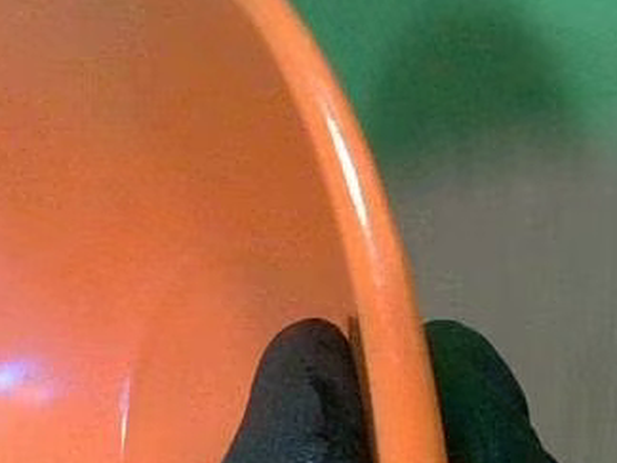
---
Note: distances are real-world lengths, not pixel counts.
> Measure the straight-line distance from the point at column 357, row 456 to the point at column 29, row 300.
About 5.8 inches.
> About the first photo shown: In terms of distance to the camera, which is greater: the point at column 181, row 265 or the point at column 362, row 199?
The point at column 181, row 265.
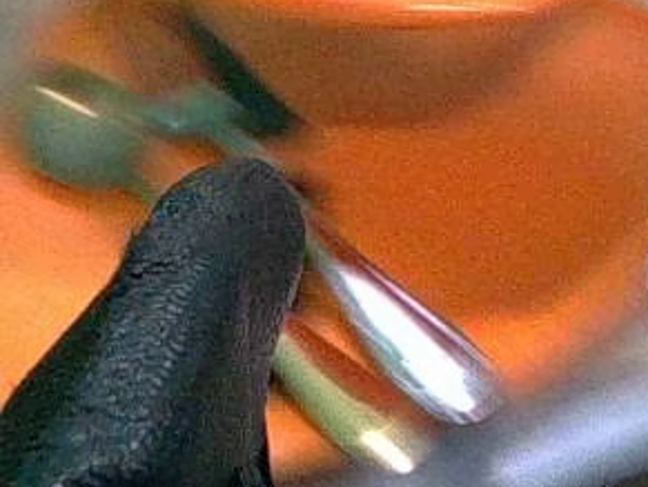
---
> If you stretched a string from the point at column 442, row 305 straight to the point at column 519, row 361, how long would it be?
About 1.1 inches.
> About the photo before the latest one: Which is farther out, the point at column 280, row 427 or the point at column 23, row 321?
The point at column 23, row 321.
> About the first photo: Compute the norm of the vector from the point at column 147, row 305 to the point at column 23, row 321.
About 1.7 inches.
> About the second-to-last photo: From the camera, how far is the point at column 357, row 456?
About 2.6 inches.
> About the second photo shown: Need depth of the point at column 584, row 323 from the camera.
About 9.0 inches.
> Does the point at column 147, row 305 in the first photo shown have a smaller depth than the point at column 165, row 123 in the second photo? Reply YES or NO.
YES.
